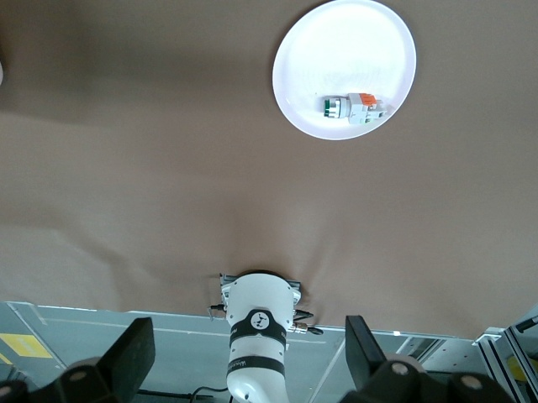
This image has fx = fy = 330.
Do we move right or left to line up with the plate located at column 350, row 46?
Answer:
right
